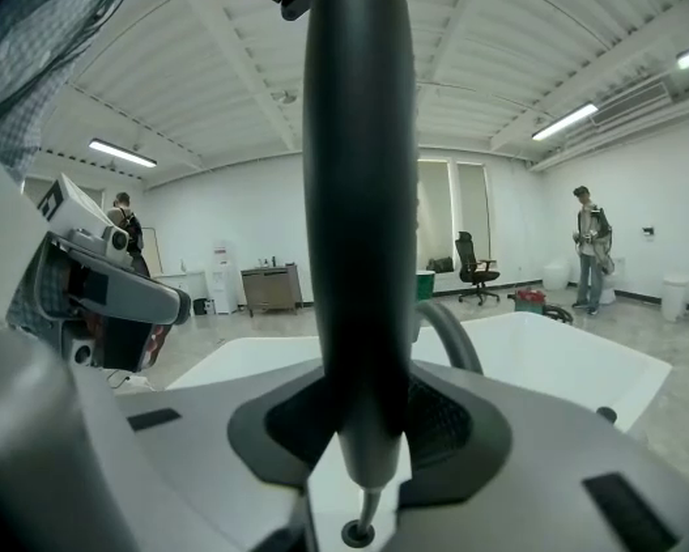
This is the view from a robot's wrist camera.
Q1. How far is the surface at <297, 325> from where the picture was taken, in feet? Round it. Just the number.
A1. 10

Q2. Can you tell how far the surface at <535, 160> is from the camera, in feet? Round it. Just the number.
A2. 9

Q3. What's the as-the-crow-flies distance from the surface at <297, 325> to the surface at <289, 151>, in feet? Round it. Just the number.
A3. 10

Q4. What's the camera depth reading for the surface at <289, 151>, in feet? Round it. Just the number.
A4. 11

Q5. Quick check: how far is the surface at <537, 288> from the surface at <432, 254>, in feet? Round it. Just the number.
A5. 8

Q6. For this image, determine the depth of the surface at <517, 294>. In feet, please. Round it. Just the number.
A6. 6

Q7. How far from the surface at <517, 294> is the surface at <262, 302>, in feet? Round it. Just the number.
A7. 12

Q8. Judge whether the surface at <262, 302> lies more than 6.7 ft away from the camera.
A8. Yep.

